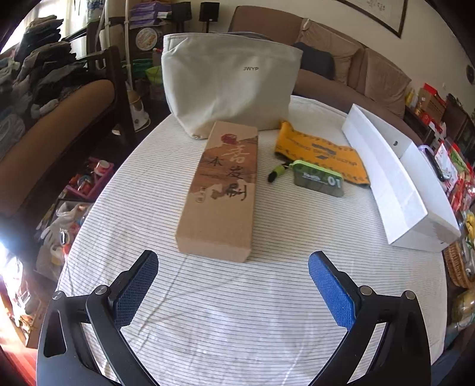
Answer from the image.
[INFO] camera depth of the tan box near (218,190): 206 mm
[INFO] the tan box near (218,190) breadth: 74 mm
